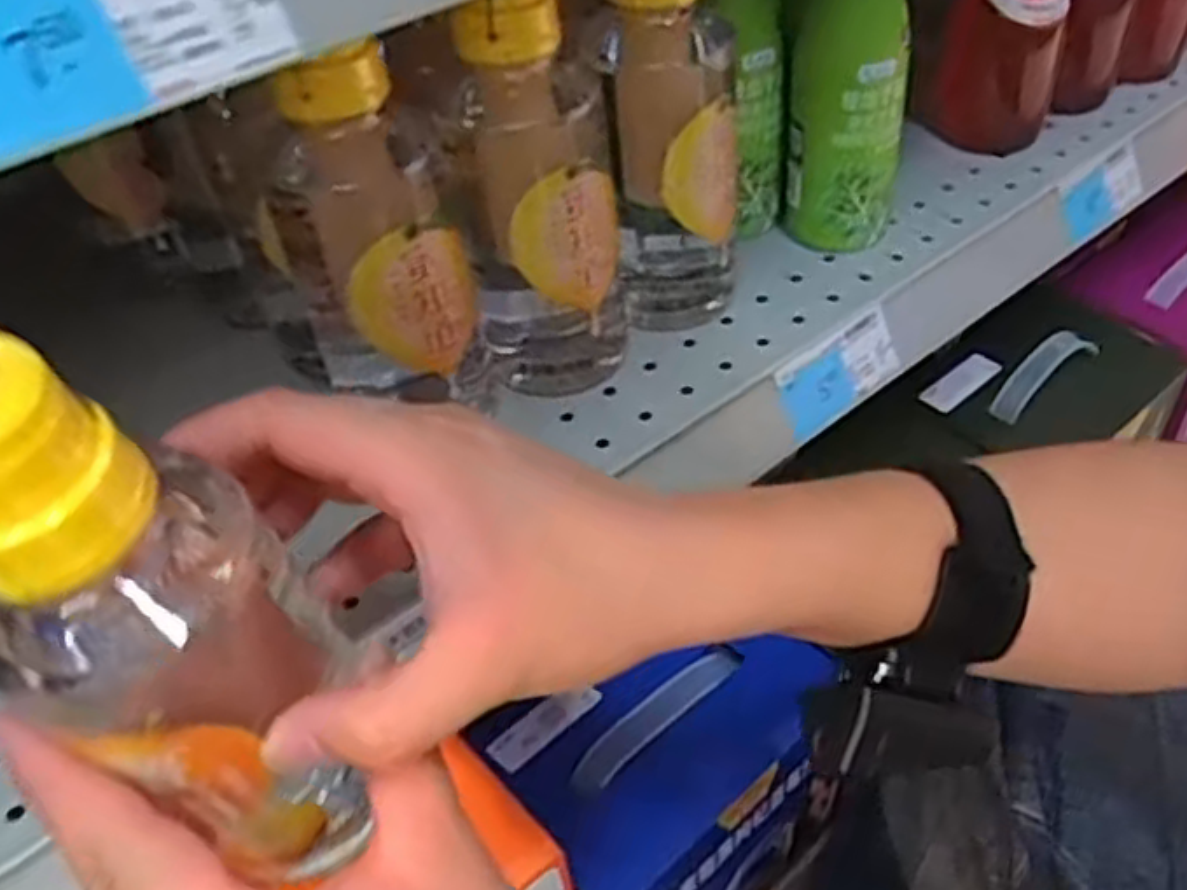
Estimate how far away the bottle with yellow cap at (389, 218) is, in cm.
41.9
